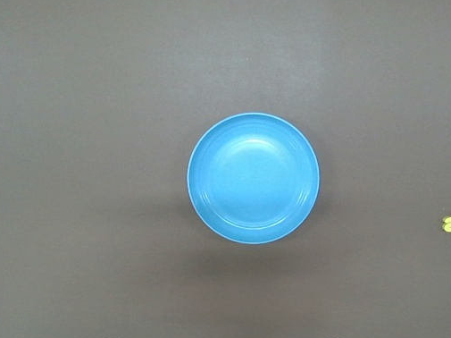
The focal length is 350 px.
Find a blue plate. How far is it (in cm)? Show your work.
Position in the image: (252, 167)
Endpoints: (187, 178), (319, 178)
Span in the image = 319 − 187 = 132 px
Actual span ≈ 19.6 cm
Distance = focal length × actual span / span in the image = 350 × 19.6 / 132 = 52.0 cm
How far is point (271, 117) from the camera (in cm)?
49.2
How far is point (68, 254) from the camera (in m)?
0.57
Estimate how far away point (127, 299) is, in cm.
59.0
